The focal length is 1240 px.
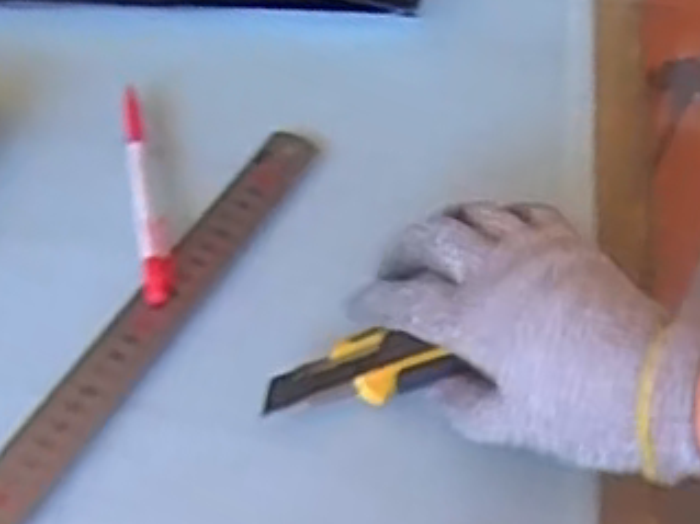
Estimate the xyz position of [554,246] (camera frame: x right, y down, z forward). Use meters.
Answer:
(0.081, -0.006, 0.490)

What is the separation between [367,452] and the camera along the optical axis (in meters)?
0.521

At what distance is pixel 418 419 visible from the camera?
1.717ft

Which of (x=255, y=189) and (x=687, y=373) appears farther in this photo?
(x=255, y=189)

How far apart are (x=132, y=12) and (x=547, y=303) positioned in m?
0.322

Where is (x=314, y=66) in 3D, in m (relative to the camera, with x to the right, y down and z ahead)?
(-0.018, -0.102, 0.652)

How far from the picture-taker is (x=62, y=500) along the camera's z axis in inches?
20.22

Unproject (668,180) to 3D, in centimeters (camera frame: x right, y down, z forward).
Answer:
(27.1, -6.9, 105.5)

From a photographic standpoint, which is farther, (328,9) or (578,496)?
(328,9)

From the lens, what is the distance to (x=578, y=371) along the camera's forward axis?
1.485ft

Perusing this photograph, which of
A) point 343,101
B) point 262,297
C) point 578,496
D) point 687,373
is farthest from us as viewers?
point 343,101

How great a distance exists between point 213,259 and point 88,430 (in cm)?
10.1

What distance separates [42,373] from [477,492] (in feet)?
0.676

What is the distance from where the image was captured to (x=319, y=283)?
0.576 metres

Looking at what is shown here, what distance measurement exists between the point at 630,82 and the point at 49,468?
0.359 m

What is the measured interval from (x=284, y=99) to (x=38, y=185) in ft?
0.431

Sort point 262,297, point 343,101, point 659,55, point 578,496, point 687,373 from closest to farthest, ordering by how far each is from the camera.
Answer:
point 687,373 → point 578,496 → point 262,297 → point 343,101 → point 659,55

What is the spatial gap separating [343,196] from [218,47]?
0.368 feet

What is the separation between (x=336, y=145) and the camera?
63.2cm

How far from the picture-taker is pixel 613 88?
655mm

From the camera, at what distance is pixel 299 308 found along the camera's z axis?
1.855 ft

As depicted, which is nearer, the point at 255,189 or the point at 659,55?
the point at 255,189

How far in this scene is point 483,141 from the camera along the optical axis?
2.067 feet
